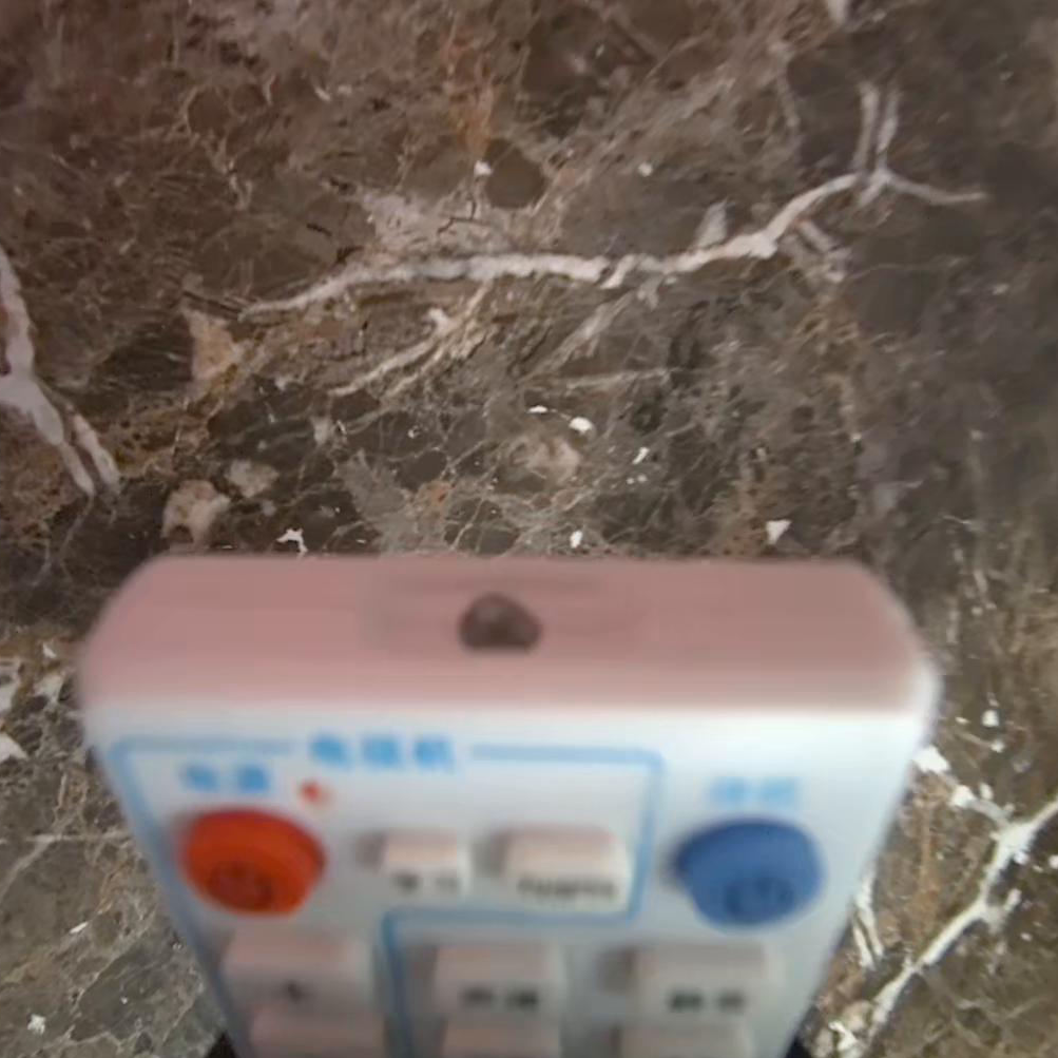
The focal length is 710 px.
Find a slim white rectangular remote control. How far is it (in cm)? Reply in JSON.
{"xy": [506, 799], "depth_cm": 4.9}
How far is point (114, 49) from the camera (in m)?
0.153
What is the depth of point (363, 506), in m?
0.178
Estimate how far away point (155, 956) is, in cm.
17.2
